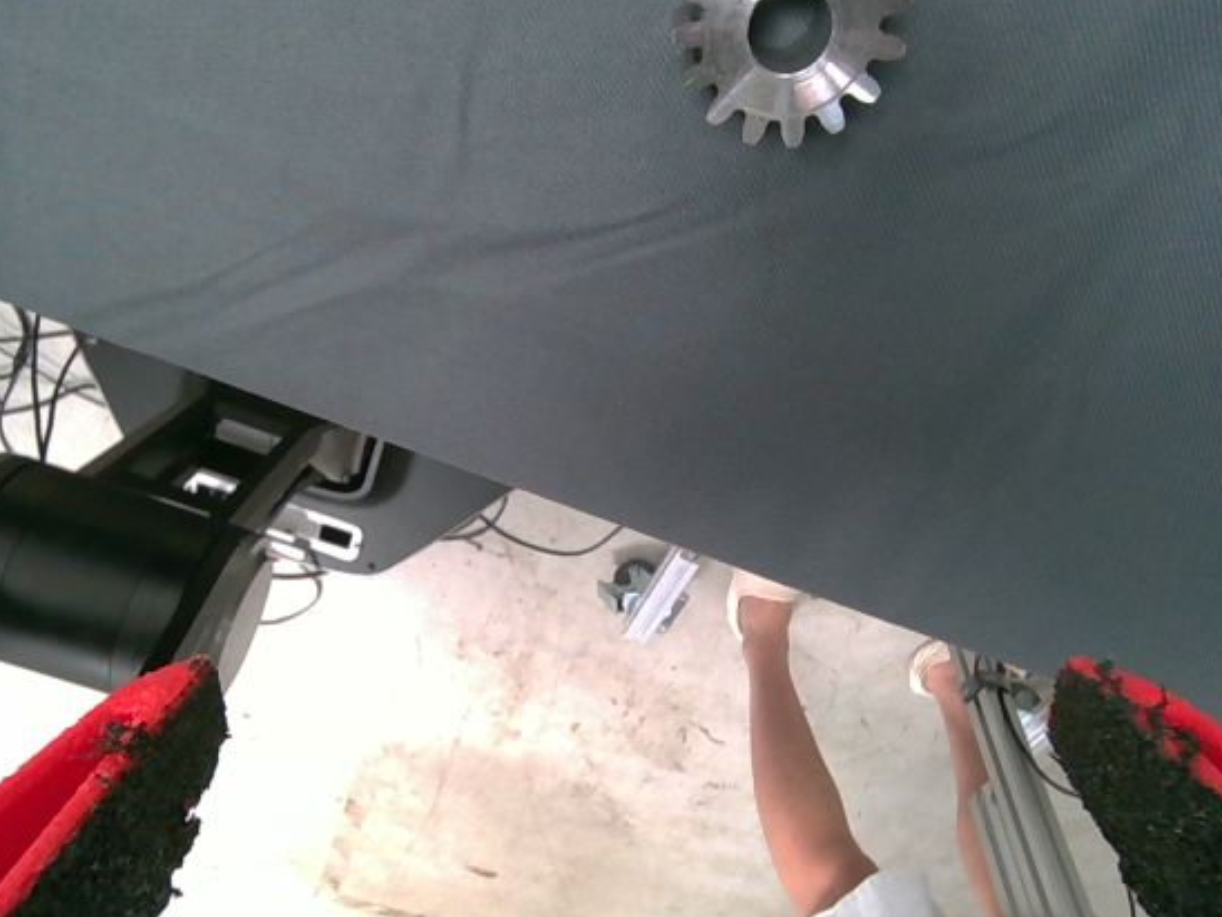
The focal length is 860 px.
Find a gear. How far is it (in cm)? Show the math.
Pixel: (723, 5)
Edge pixels: (676, 42), (902, 42)
Size in pixels = 902 − 676 = 226 px
Physical size ≈ 4.1 cm
Depth = focal length × physical size ÷ size in pixels = 860 × 4.1 ÷ 226 = 15.6 cm
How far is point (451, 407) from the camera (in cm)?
24.0
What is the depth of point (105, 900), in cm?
7.3
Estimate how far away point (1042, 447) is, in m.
0.228
